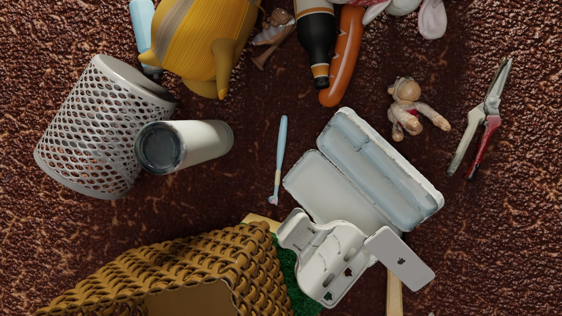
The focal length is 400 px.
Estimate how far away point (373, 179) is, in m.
0.601
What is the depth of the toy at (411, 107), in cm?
61.7
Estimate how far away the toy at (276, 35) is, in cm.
64.2
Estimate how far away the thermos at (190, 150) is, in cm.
59.1
